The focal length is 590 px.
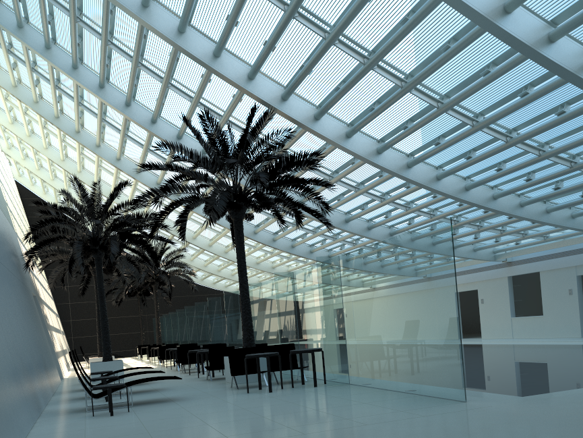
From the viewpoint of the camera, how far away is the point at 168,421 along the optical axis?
852 cm

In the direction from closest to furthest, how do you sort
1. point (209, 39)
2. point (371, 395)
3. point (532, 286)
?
point (371, 395) → point (209, 39) → point (532, 286)

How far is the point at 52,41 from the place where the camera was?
66.1ft

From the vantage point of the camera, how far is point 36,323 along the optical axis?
57.6 ft

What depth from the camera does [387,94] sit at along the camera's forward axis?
1432cm

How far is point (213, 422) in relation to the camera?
8.09m

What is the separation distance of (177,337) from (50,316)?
24.6 feet

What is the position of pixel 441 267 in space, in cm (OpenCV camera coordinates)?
(221, 72, 869)

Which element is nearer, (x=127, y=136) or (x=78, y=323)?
(x=127, y=136)

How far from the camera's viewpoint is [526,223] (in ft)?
67.7

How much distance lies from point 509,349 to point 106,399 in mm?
12609

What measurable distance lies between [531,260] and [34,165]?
28612 mm

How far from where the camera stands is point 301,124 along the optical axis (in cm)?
1568

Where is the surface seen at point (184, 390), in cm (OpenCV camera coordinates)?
(-250, 395, 1323)

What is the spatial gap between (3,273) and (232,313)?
27.8 feet

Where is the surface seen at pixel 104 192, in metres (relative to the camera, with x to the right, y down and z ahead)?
(-9.80, -1.31, 31.55)

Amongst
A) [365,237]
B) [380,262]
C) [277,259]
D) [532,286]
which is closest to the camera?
[380,262]

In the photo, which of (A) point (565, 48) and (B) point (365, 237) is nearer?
(A) point (565, 48)

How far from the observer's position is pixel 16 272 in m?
16.5

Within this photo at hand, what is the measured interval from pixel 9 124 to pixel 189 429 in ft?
89.9

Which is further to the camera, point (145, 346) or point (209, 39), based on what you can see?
point (145, 346)

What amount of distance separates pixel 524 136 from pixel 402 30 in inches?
156

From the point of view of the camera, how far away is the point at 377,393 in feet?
32.4
